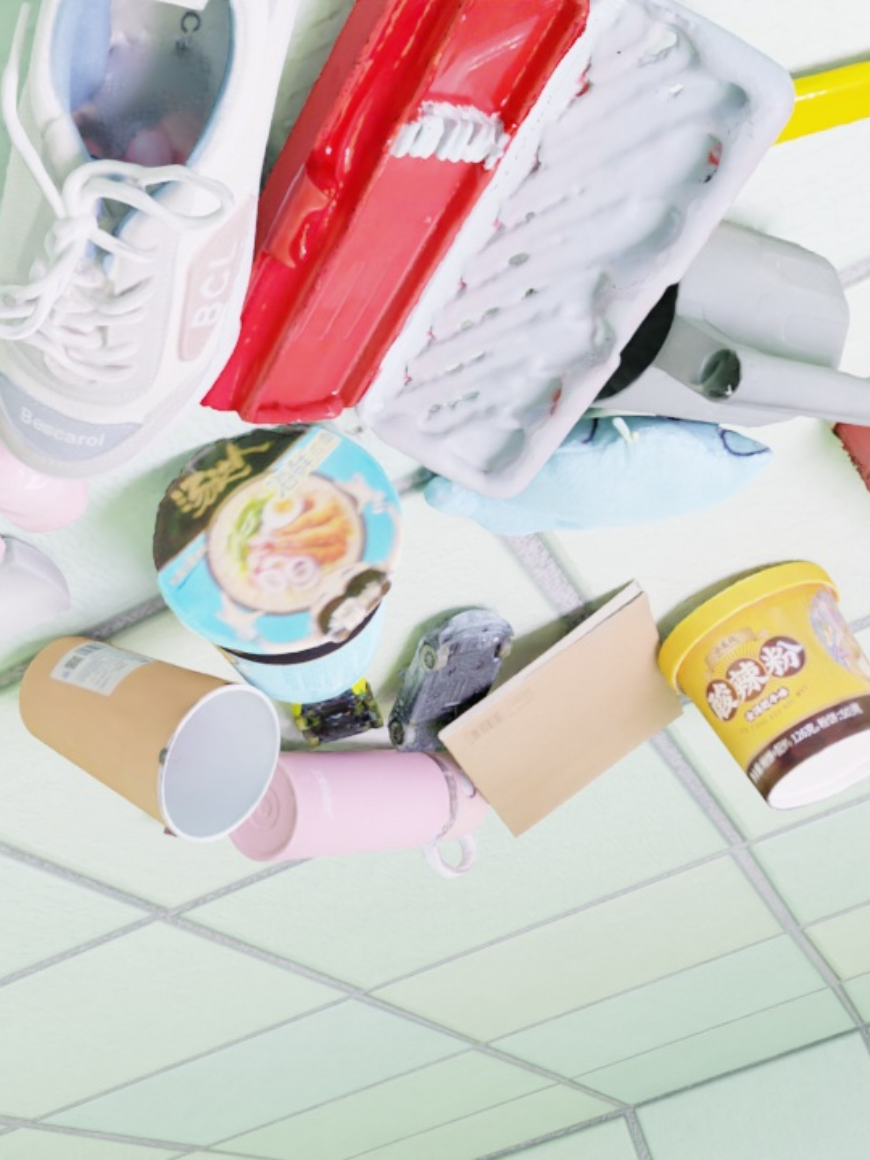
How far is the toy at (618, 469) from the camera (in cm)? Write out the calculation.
Endpoints: (423, 489), (770, 458)
Real size ≈ 15.9 cm
Size in pixels = √((770 − 423)² + (489 − 458)²) = 348 px
Focal length ≈ 1480 px
Distance = focal length × real size ÷ size in pixels = 1480 × 15.9 ÷ 348 = 67.6 cm
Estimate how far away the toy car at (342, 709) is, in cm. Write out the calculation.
Endpoints: (298, 730), (376, 700)
Real size ≈ 5.0 cm
Size in pixels = √((376 − 298)² + (730 − 700)²) = 84 px
Distance = focal length × real size ÷ size in pixels = 1480 × 5.0 ÷ 84 = 88.1 cm
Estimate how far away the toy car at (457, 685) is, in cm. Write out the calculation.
Endpoints: (482, 608), (408, 751)
Real size ≈ 9.6 cm
Size in pixels = √((482 − 408)² + (751 − 608)²) = 161 px
Distance = focal length × real size ÷ size in pixels = 1480 × 9.6 ÷ 161 = 88.2 cm
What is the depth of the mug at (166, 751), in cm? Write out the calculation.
Endpoints: (19, 693), (276, 772)
Real size ≈ 13.3 cm
Size in pixels = √((276 − 19)² + (772 − 693)²) = 269 px
Distance = focal length × real size ÷ size in pixels = 1480 × 13.3 ÷ 269 = 73.2 cm
